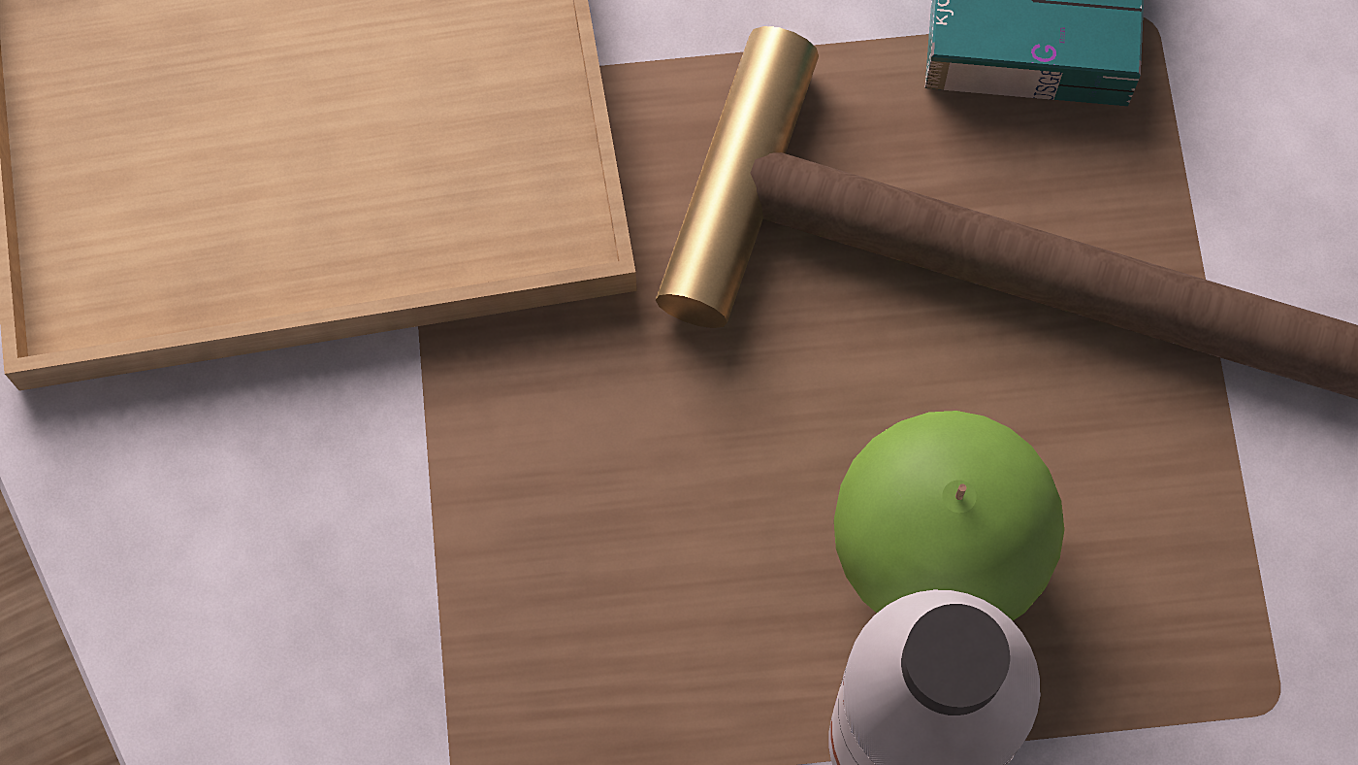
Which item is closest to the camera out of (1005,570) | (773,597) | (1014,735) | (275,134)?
(1014,735)

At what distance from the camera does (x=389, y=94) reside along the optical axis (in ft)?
2.919

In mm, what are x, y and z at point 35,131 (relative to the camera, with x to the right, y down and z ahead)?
(-239, -93, 886)

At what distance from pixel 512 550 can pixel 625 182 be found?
145mm

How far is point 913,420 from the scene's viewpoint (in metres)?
0.795

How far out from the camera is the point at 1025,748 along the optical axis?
2.670 ft

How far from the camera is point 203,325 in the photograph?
0.861 m

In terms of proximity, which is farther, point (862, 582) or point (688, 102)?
point (688, 102)

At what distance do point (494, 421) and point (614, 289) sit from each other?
65 millimetres

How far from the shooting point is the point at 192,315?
862 mm

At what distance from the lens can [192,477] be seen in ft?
2.777

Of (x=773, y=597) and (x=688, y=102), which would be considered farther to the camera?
(x=688, y=102)

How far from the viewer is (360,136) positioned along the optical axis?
0.884m

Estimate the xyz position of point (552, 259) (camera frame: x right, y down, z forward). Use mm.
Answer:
(-46, -45, 868)

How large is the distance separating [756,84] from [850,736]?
0.252 m

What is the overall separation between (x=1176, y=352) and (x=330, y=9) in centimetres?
33.9

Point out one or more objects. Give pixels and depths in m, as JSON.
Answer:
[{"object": "bottle", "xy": [935, 685], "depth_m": 0.678}]

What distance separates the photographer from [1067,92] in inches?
34.75
